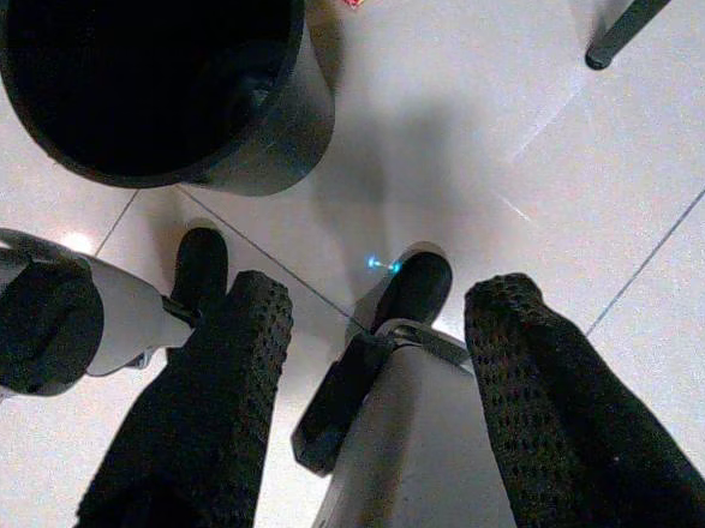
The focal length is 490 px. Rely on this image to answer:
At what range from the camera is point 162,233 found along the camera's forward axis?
635mm

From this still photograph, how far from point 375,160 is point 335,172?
0.169 ft

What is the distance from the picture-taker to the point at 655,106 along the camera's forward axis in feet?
1.826

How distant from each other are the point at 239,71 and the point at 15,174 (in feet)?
1.150

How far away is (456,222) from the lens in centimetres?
59.1

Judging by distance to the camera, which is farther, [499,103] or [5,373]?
[499,103]

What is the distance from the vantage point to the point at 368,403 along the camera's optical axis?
0.244 metres

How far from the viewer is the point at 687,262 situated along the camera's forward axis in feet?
1.856

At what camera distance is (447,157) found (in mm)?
587

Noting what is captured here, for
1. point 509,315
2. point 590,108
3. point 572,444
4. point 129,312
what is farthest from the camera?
point 590,108

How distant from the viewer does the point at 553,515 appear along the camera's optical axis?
0.216 ft

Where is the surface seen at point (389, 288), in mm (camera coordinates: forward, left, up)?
(593, -45, -29)

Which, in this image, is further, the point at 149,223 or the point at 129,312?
the point at 149,223

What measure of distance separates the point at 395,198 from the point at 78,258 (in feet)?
1.200

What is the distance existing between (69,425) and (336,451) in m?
0.568

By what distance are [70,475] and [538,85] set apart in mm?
782

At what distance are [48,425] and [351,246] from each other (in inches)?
18.92

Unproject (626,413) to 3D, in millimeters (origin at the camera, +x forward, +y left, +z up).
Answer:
(64, -35, -19)

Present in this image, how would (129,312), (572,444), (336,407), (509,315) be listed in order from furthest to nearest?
(129,312)
(336,407)
(509,315)
(572,444)

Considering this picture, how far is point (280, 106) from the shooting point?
36.7 cm

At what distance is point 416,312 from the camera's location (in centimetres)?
56.6

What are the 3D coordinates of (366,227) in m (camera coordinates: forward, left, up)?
(0.606, -0.017, 0.046)

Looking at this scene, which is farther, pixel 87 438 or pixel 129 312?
pixel 87 438
